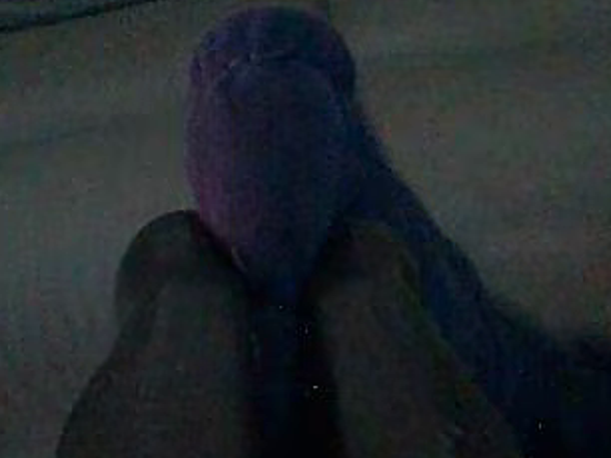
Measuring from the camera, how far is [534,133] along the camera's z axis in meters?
0.612

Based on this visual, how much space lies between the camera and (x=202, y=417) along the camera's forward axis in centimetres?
6.2

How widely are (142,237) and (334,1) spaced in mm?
799

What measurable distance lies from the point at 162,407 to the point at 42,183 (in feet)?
1.928

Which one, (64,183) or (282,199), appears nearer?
(282,199)

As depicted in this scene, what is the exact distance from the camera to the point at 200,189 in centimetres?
8.3

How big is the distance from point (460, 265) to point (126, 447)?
0.262 ft

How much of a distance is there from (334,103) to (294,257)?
0.016 m

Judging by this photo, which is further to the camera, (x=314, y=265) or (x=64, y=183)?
(x=64, y=183)

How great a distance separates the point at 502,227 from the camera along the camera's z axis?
0.559 metres

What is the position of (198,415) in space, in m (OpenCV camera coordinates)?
(-0.008, 0.015, 0.062)

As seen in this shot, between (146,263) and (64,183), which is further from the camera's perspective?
(64,183)

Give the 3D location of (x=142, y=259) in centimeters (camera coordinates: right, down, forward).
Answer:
(-1.7, 0.3, 8.3)

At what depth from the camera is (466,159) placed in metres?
0.598

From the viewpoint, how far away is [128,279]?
0.083 metres

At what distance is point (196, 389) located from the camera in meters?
0.064

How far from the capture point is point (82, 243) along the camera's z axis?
56.5 centimetres

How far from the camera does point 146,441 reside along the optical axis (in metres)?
0.060

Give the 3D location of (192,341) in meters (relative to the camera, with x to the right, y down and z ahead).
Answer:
(-0.010, 0.010, 0.069)

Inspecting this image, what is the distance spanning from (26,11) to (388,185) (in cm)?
88.7
